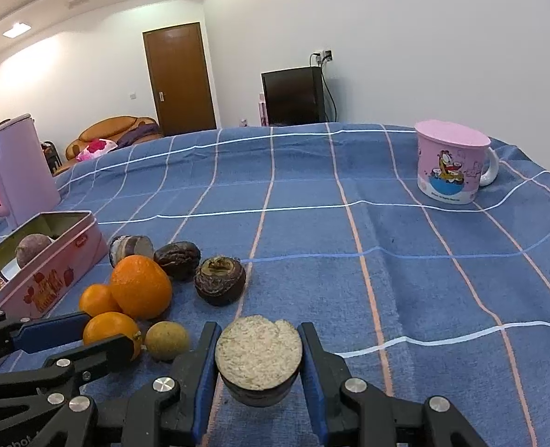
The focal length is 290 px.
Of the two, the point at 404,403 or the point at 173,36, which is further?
the point at 173,36

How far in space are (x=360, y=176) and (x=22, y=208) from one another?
0.605 m

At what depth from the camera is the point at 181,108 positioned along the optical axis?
3.994 m

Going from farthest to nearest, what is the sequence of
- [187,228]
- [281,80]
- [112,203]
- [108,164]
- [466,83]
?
[281,80] → [466,83] → [108,164] → [112,203] → [187,228]

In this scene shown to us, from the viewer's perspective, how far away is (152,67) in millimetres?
3525

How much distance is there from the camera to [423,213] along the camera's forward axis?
277 mm

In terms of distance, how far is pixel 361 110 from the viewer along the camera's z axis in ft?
4.649

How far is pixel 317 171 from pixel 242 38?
2860mm

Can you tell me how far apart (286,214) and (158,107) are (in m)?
4.316

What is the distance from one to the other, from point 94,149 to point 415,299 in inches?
146.63

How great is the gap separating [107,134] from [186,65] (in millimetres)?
1588

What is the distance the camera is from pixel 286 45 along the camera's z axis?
1.868m

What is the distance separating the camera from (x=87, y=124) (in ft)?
11.064

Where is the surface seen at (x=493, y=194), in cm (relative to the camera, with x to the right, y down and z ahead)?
(28.2, -4.6, 28.7)

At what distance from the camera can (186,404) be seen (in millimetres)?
64

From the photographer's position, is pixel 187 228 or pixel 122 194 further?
pixel 122 194

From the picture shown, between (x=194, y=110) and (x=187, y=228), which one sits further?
(x=194, y=110)

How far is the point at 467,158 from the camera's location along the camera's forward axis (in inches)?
10.47

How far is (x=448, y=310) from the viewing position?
0.523 feet

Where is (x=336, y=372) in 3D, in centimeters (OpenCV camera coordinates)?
(2.0, 4.6, 7.9)

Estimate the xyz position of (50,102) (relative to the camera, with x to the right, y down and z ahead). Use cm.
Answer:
(-321.4, -191.8, 295.9)

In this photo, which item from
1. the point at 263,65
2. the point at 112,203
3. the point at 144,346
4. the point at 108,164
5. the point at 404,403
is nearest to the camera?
the point at 404,403
